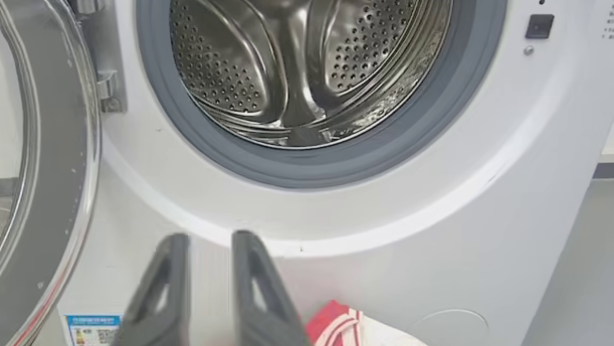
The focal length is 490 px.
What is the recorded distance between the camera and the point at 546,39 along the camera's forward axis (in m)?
0.516

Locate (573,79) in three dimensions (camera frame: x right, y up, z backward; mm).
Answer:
(252, 88, -518)

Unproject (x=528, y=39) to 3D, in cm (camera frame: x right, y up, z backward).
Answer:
(20.8, 12.6, -51.4)

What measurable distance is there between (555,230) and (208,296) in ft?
1.329

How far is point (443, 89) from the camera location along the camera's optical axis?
1.742ft

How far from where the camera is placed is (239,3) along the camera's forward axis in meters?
0.814

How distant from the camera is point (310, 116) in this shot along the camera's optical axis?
3.075ft

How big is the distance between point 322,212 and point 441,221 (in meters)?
0.132

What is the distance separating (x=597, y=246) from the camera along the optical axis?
1.055 metres

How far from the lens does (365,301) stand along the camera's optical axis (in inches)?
24.25

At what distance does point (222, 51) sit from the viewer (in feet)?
2.756

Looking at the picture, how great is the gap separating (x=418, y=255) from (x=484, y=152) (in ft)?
0.444

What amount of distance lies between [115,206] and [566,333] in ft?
2.384

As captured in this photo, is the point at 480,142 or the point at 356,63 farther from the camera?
the point at 356,63

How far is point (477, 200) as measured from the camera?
568mm

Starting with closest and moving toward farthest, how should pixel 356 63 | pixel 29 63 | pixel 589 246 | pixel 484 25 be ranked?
pixel 29 63 < pixel 484 25 < pixel 356 63 < pixel 589 246

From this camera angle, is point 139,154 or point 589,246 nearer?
point 139,154

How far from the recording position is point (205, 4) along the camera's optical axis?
0.800m

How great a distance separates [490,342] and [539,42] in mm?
390

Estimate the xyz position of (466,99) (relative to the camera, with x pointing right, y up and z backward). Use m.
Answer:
(0.157, 0.073, -0.532)

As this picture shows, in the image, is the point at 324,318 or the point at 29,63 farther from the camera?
the point at 324,318

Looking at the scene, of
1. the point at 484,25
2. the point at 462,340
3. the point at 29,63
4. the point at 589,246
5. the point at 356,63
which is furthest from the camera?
the point at 589,246

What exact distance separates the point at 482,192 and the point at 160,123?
351 mm
